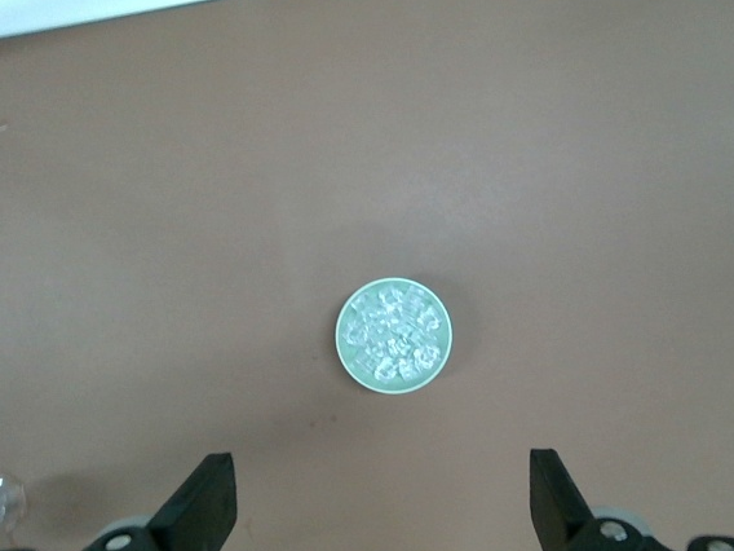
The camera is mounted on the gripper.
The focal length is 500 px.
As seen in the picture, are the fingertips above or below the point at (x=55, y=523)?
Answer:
above
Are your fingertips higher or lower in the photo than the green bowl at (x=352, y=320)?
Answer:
lower
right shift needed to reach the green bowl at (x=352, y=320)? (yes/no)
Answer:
no
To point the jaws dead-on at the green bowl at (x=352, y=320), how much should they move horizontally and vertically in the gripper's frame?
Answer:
left: 0.061 metres; down: 0.040 metres
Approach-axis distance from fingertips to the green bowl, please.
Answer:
0.428 metres
